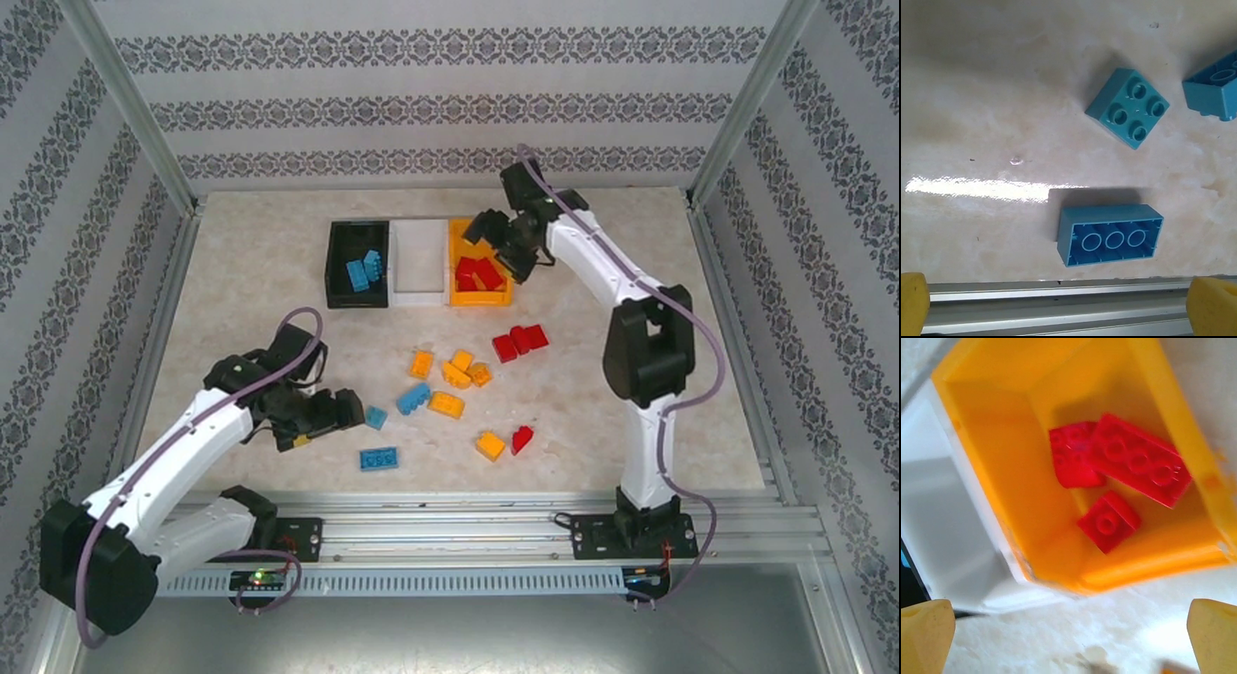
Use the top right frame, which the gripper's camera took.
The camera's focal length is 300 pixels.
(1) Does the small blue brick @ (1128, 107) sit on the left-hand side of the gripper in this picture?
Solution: no
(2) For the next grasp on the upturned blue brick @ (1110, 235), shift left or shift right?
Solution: right
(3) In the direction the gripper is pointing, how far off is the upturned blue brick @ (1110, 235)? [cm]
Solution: approx. 8.1 cm
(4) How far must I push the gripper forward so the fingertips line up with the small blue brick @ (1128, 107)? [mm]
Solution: approx. 89 mm
